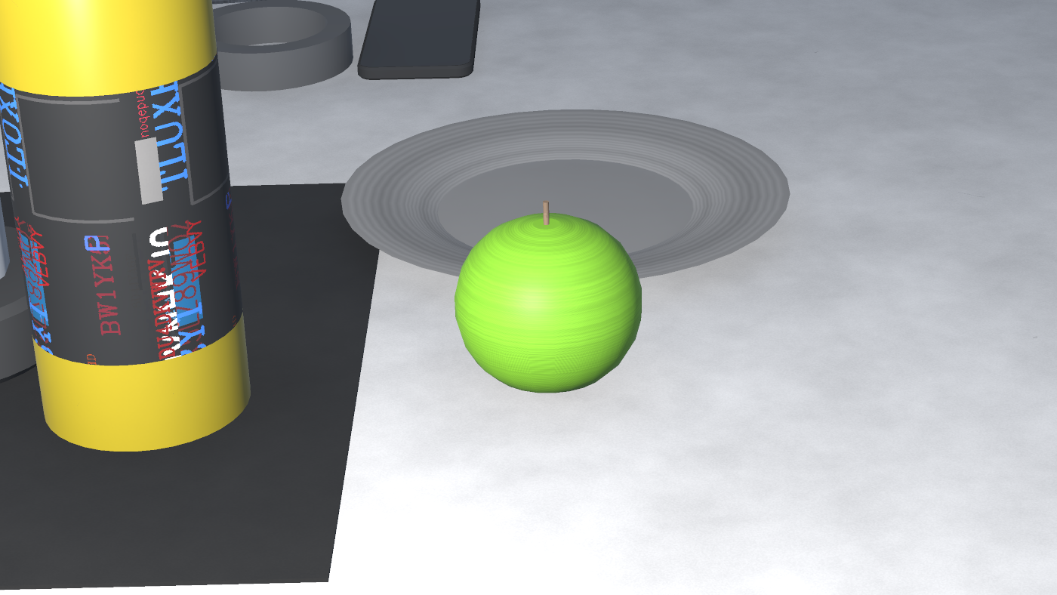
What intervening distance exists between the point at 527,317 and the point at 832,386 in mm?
140

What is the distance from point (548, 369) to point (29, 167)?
0.224 metres

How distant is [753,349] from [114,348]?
0.282m

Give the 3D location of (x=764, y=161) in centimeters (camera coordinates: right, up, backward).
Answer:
(12.3, 7.1, -106.5)

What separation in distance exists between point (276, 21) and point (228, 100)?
106 mm

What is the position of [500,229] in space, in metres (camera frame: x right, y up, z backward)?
(-0.012, 0.029, -0.863)

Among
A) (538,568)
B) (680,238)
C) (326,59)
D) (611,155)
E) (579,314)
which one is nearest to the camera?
(538,568)

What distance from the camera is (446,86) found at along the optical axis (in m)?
1.228

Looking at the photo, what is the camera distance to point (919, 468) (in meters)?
0.814

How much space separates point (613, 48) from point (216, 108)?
1.666 ft

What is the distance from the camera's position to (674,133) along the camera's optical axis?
3.639ft

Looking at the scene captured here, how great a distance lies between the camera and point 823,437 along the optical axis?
32.99 inches

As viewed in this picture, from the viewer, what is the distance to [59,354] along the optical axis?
829mm

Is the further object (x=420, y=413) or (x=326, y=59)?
(x=326, y=59)

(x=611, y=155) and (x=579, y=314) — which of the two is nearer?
(x=579, y=314)

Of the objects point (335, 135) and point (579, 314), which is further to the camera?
point (335, 135)

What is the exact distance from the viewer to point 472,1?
1.349 metres

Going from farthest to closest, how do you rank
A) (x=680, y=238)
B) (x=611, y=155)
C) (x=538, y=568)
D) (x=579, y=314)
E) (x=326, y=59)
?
(x=326, y=59) > (x=611, y=155) > (x=680, y=238) > (x=579, y=314) > (x=538, y=568)

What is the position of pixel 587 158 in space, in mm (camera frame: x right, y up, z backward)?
(32, 75, -1102)

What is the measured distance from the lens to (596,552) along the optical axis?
766 millimetres

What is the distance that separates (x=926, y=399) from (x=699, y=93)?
0.385m

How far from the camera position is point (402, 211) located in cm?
102.9

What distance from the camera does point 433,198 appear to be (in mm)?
1056
